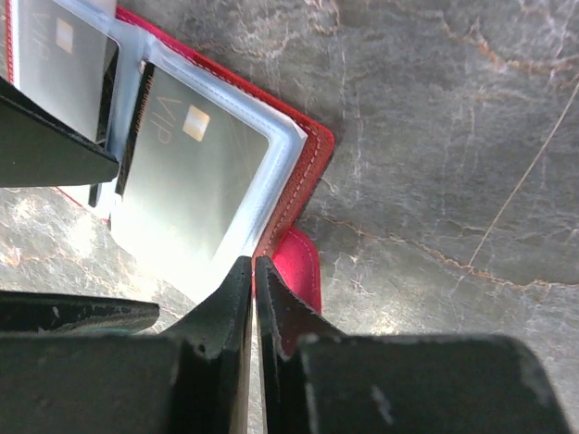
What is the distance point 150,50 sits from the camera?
0.434 ft

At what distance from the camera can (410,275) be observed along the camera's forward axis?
14.1cm

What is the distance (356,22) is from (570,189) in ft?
0.240

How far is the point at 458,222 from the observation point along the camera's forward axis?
0.416 ft

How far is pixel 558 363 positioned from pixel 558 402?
120mm

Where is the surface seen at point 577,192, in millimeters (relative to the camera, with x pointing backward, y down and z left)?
(-110, -7, -75)

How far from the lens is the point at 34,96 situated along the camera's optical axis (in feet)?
0.554

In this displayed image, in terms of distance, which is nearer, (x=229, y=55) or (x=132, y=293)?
(x=229, y=55)

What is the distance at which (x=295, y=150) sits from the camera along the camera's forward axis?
12.9 centimetres

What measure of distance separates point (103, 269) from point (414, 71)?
19.3cm

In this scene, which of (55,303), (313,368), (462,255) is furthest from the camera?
(462,255)

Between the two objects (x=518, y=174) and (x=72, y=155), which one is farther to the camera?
(x=72, y=155)

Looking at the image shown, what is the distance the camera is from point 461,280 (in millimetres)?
134

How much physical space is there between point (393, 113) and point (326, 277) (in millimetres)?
67

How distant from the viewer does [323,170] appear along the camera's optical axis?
138mm

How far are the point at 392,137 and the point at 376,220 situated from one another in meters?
0.029

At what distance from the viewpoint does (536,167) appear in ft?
0.367

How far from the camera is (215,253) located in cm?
15.5

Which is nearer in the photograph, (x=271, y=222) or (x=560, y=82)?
(x=560, y=82)

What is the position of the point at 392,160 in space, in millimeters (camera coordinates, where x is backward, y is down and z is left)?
(-127, -18, -32)

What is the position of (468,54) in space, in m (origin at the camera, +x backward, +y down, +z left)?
(-0.108, -0.042, -0.046)

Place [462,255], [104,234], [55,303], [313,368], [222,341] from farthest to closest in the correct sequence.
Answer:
[104,234] > [462,255] > [55,303] > [222,341] > [313,368]

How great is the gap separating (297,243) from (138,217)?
0.069m
